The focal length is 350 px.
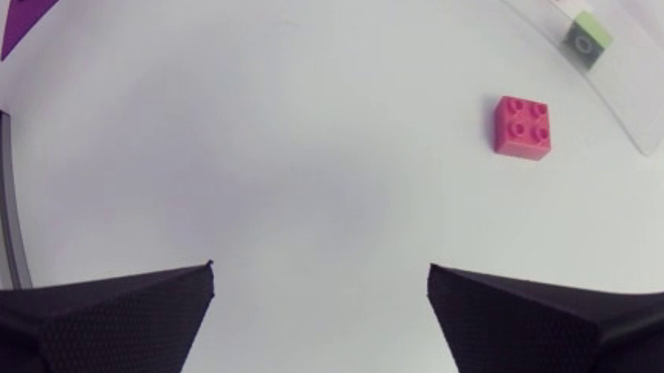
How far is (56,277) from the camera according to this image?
21.9 cm

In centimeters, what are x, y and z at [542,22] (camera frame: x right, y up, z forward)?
(16.7, 12.9, 22.0)

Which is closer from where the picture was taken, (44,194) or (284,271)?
(284,271)

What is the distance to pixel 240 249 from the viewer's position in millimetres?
206

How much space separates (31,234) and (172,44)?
0.220 metres

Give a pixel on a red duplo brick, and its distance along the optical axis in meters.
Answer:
(525, 126), 0.183 meters

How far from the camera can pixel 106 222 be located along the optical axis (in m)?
0.225

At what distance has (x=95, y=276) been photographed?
0.704 ft

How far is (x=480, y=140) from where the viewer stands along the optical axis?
0.205m

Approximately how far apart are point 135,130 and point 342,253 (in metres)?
0.185

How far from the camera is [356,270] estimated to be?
0.194 m

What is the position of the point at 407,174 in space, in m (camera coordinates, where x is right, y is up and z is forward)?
(0.045, 0.007, 0.206)

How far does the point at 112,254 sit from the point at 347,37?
0.766 feet

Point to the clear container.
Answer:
(636,96)

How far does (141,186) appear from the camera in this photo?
22.8 cm

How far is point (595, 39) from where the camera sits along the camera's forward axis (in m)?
0.179

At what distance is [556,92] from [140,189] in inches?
12.07

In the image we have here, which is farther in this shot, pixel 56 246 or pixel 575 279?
pixel 56 246

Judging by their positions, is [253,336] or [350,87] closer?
[253,336]
